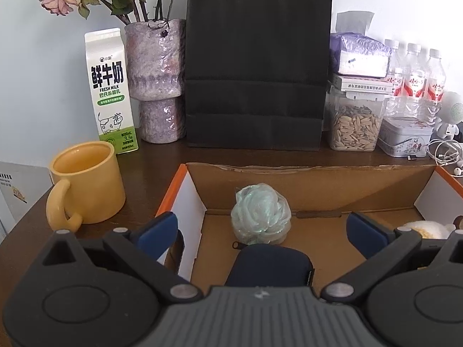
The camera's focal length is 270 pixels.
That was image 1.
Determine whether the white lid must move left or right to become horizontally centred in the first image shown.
left
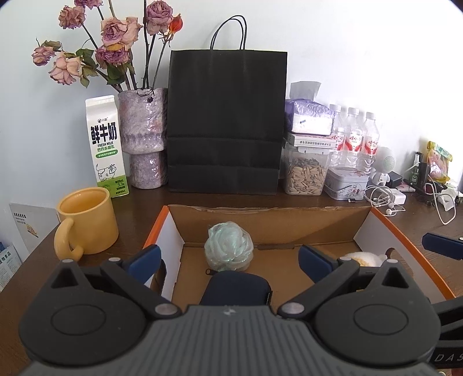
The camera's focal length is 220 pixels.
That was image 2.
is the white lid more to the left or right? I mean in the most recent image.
right
